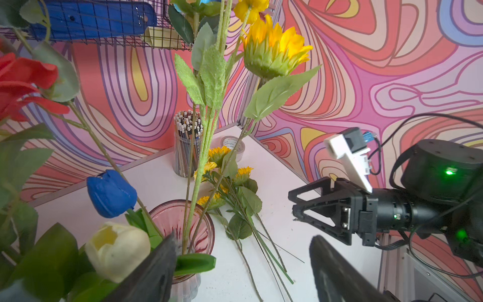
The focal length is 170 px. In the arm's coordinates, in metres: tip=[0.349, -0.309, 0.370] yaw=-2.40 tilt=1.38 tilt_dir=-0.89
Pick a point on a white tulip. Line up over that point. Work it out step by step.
White tulip: pixel (117, 248)
Spot straight below the gripper: below the picture
Offset right in the picture ≈ -0.074 m
Offset up in the picture ≈ 0.005 m
Picture right, in the arm's axes = (cos(yaw), sin(yaw)) = (cos(-2.40), sin(-2.40)) = (-0.737, -0.675)
Picture up, in the arm's axes = (-sin(yaw), cos(yaw)) = (0.675, -0.737)
Move = offset right * picture right + offset up * picture up = -0.074 * (-0.737, -0.675) + 0.005 * (0.675, -0.737) = (0.058, 0.046) m
New position = tip + move = (0.349, -0.309) + (0.058, 0.046) = (0.407, -0.263) m
Length of the move = sqrt(0.058^2 + 0.046^2) = 0.074 m
Lined up before moving (within 0.02 m)? 0.074 >= 0.02, so no
